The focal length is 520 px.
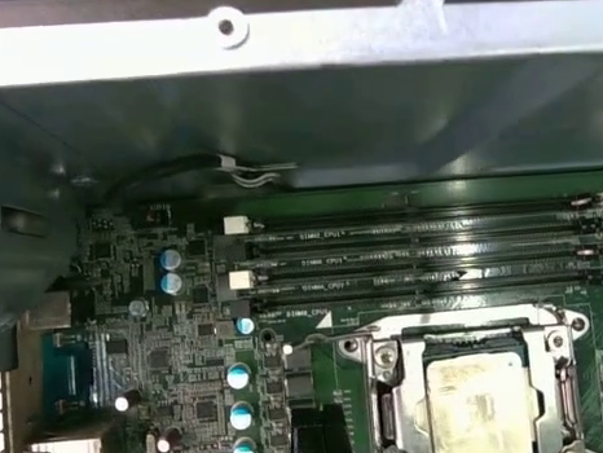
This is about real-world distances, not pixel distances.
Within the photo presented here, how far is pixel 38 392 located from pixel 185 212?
8.4 centimetres

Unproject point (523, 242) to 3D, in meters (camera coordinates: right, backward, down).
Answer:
(0.090, -0.211, 0.007)

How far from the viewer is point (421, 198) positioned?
0.210 m

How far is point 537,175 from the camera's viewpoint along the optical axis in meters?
0.210

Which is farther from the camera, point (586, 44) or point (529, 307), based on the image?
point (529, 307)

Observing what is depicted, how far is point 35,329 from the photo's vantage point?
172 millimetres

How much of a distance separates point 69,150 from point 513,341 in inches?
6.85

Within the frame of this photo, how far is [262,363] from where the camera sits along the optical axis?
0.201 metres

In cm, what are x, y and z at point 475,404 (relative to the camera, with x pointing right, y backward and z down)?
(6.7, -19.8, 6.8)

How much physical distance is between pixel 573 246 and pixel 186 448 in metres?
0.174

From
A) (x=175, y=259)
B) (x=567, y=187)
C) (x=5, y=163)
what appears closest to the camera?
(x=5, y=163)

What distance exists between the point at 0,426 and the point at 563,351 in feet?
0.668

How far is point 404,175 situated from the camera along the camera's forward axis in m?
0.202

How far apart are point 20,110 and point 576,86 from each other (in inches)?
4.47

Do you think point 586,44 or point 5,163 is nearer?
point 586,44

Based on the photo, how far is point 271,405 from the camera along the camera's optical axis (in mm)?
199

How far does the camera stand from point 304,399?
19.8 centimetres

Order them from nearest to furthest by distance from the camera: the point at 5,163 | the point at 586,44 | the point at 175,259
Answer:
the point at 586,44
the point at 5,163
the point at 175,259

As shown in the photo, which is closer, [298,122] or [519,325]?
[298,122]

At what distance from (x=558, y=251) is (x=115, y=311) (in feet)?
0.587

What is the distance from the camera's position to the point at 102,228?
201 millimetres

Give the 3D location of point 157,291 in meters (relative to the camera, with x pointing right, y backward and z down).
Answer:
(-0.057, -0.200, 0.026)

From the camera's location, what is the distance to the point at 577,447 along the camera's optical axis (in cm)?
20.1
